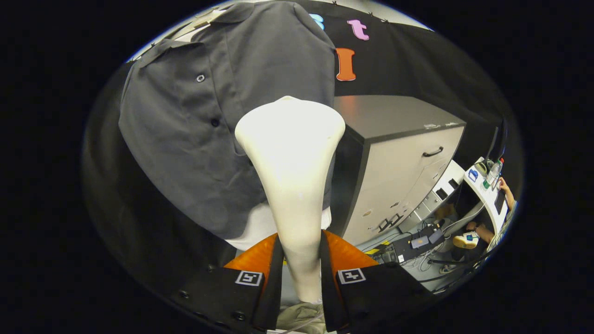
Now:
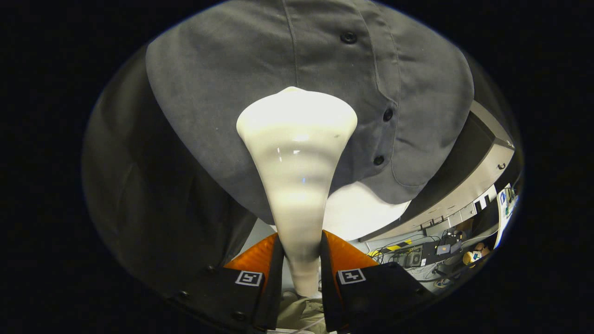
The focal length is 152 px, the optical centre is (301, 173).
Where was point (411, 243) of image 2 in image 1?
[388, 244]
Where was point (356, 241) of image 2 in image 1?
hidden
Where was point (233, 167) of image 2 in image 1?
[177, 202]
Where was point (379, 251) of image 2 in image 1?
hidden
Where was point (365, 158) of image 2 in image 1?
[244, 187]
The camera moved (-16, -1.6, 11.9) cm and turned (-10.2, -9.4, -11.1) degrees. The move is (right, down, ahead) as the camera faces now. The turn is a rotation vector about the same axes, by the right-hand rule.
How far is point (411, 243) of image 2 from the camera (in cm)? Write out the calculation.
Same point in image 1: (388, 244)
Lens distortion: too large to triangulate
Depth ≈ 95.0 cm
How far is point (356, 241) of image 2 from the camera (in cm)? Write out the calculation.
Same point in image 1: hidden, so can't triangulate
Depth ≈ 109.2 cm
